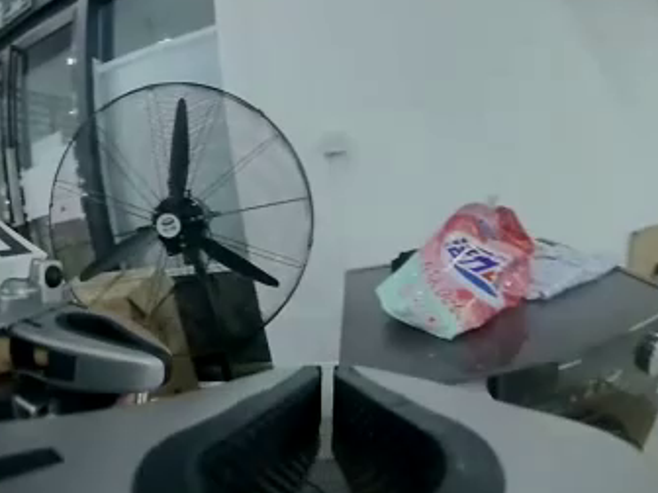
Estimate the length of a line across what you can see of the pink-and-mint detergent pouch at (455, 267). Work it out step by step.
Physical size ≈ 16.4 cm
Endpoints: (428, 240), (498, 312)
Size in pixels = √((498 − 428)² + (312 − 240)²) = 100 px
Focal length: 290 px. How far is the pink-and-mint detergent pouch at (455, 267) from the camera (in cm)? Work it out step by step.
Depth = focal length × physical size / size in pixels = 290 × 16.4 / 100 = 47.6 cm
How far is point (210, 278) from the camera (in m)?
0.914
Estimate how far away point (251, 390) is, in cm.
8.3
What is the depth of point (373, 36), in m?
0.950
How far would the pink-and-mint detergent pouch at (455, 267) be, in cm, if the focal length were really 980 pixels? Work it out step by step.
Depth = focal length × physical size / size in pixels = 980 × 16.4 / 100 = 160.7 cm
